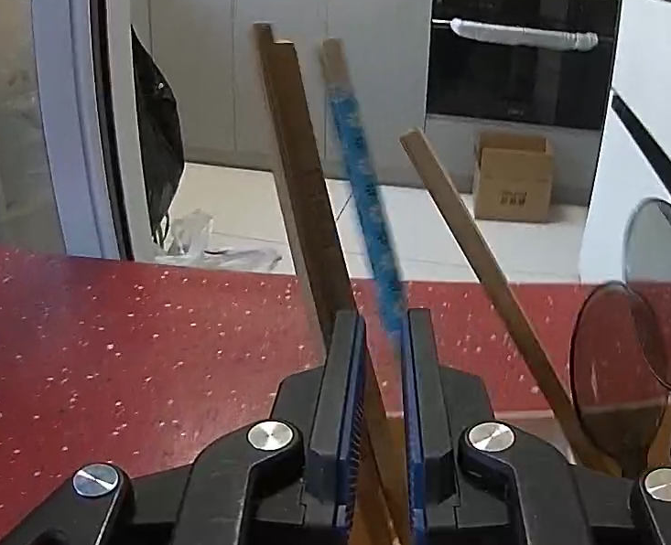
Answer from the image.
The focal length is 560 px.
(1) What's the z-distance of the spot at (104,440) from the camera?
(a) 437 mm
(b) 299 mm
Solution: (b)
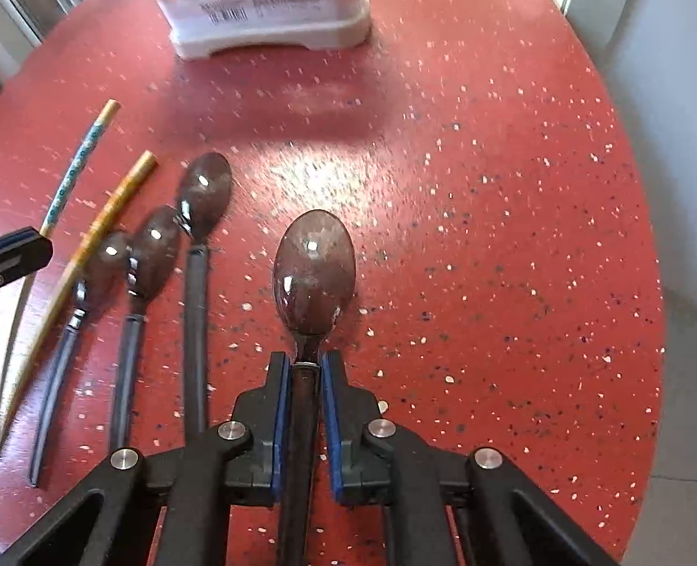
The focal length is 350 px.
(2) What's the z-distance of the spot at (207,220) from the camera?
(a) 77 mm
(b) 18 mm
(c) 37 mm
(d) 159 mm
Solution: (d)
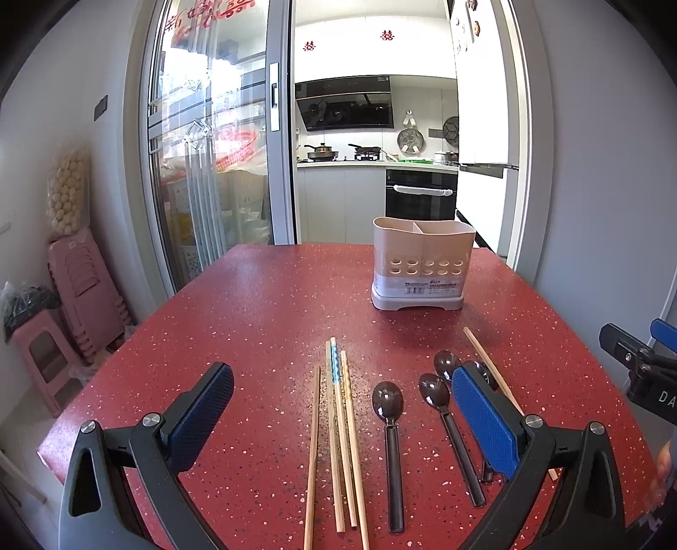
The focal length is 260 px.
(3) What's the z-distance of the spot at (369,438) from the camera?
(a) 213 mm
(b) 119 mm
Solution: (a)
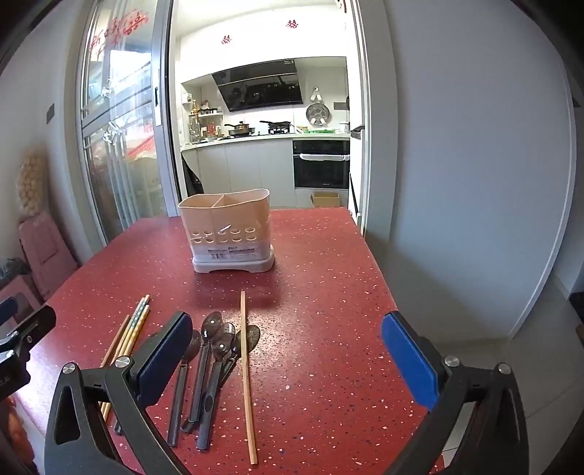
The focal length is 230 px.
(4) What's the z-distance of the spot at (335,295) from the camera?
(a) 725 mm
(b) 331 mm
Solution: (b)
